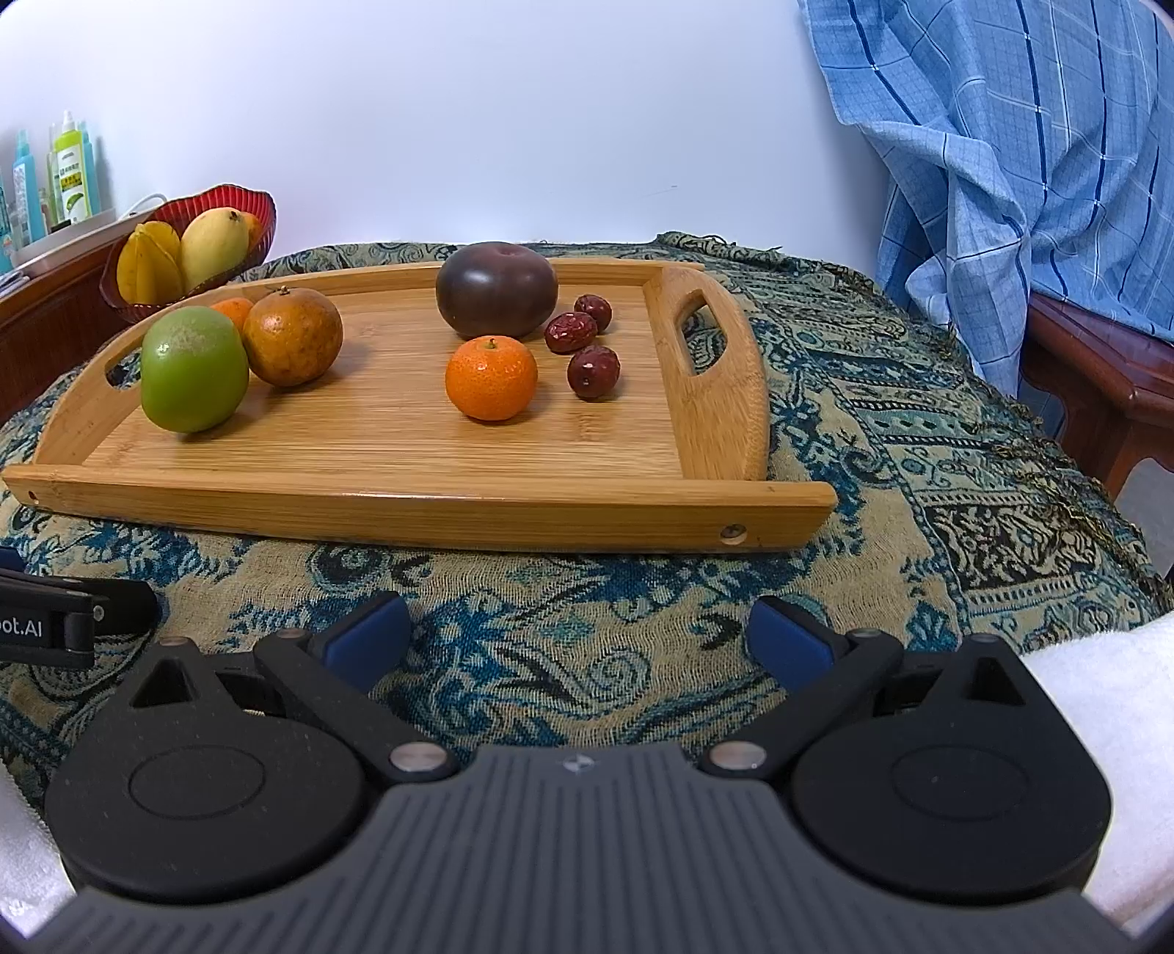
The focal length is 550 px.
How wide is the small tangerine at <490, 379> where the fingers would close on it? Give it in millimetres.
Probably around 37 mm.
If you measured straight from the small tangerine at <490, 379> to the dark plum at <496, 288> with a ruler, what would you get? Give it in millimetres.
Best guess: 79 mm.
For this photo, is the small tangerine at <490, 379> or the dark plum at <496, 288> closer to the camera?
The small tangerine sits closer.
